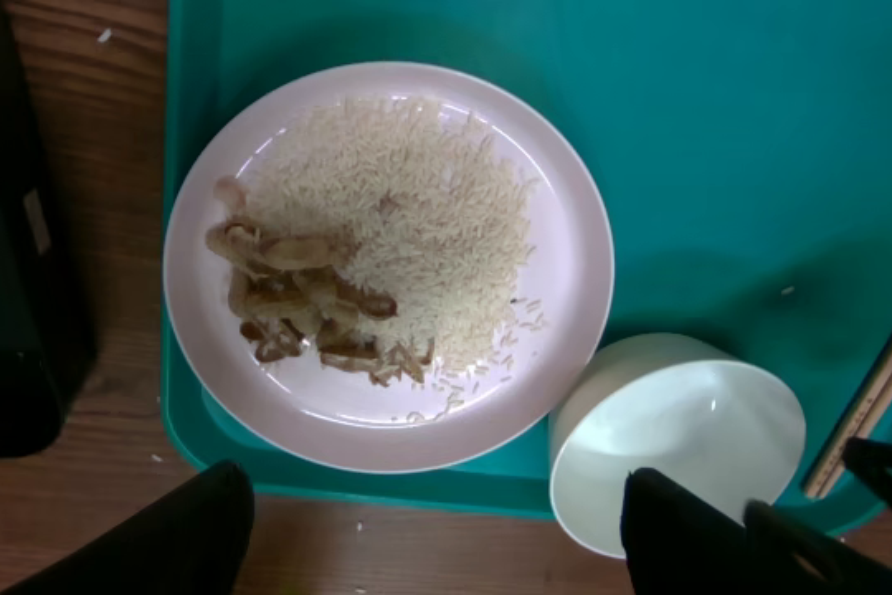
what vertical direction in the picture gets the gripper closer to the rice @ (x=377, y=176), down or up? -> up
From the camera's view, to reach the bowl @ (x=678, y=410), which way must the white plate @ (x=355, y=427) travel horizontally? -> right
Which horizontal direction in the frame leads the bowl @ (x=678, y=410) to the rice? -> left
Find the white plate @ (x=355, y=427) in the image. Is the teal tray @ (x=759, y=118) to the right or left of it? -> right
